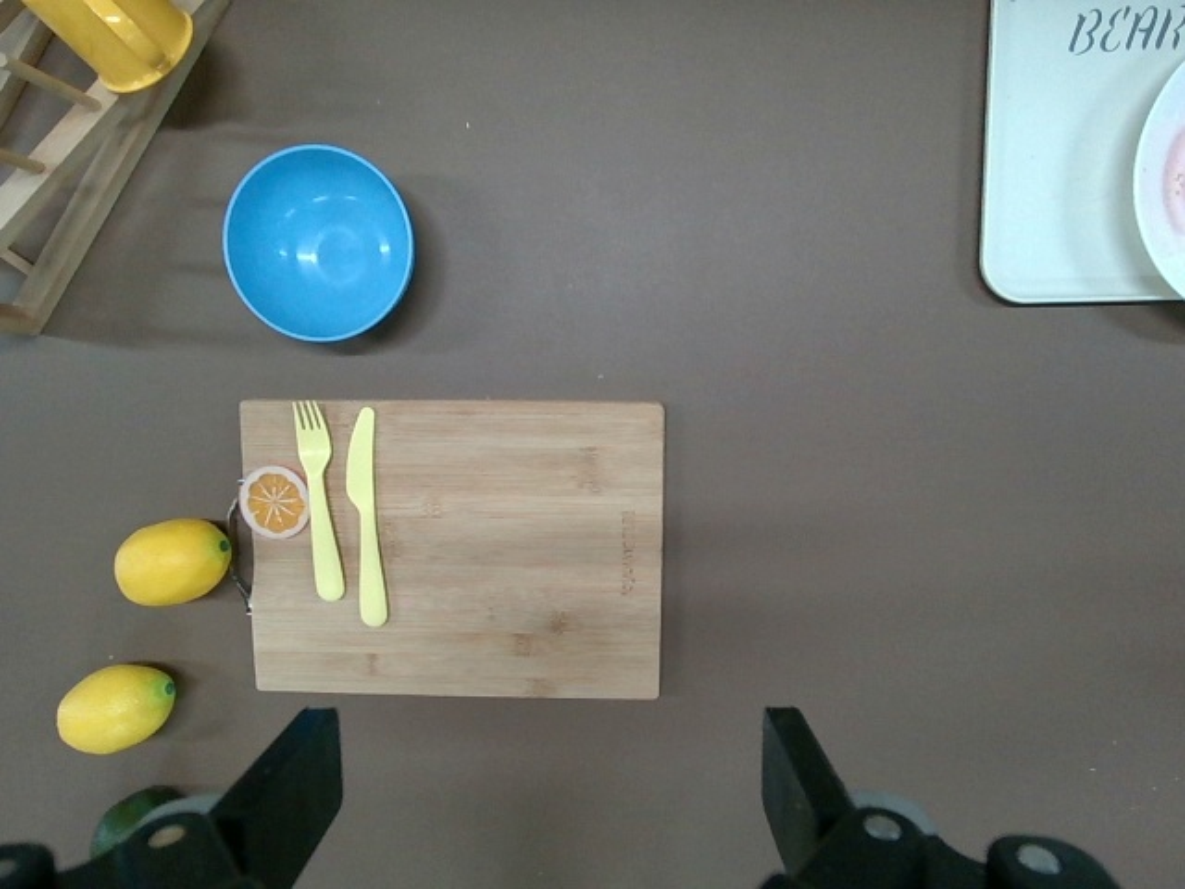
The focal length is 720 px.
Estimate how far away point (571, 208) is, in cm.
54.6
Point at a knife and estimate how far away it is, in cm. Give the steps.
Pixel: (367, 515)
Opposite edges: (358, 414), (372, 626)
Size in the image = √((372 − 358)² + (626 − 414)²) = 212 px
Actual size ≈ 16.9 cm
Distance = focal length × actual size ÷ size in the image = 720 × 16.9 ÷ 212 = 57.4 cm
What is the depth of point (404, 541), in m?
0.57
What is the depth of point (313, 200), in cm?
53.0
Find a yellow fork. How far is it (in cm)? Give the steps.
Pixel: (317, 500)
Opposite edges: (308, 402), (334, 601)
Size in the image = √((334 − 308)² + (601 − 402)²) = 201 px
Actual size ≈ 15.8 cm
Distance = focal length × actual size ÷ size in the image = 720 × 15.8 ÷ 201 = 56.6 cm
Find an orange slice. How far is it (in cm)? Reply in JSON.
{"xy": [278, 500], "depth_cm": 56.1}
